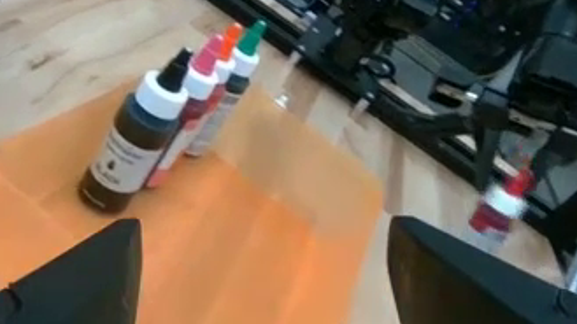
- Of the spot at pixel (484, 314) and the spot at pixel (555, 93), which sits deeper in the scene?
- The spot at pixel (555, 93)
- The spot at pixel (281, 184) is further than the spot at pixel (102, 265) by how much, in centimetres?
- Around 41.8 centimeters
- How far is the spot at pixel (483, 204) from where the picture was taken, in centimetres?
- Around 52.6 centimeters
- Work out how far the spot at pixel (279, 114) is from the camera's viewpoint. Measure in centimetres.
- Around 47.8 centimeters
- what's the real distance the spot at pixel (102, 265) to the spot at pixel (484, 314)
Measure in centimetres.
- Around 5.3 centimeters
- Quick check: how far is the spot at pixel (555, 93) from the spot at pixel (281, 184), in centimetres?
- Around 24.9 centimeters
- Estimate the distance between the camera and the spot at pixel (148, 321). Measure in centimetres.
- Around 25.6 centimeters
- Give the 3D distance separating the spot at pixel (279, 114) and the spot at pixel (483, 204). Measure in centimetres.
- Around 20.0 centimeters
